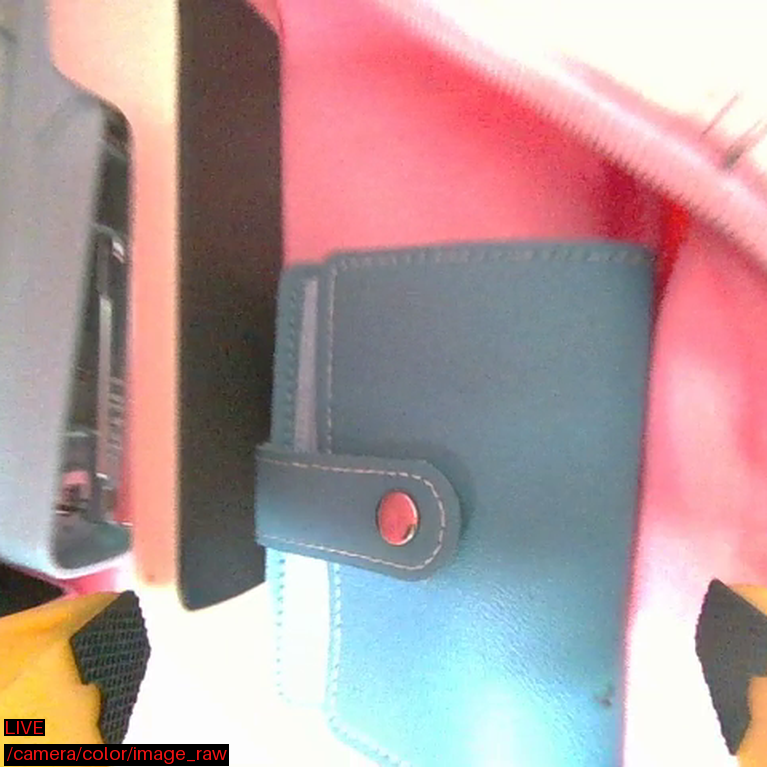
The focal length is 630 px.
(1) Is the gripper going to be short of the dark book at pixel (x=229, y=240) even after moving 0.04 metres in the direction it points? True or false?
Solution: true
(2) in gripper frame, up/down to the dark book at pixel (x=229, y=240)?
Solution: up 0.040 metres
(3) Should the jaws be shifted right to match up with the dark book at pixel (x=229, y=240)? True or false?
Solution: false
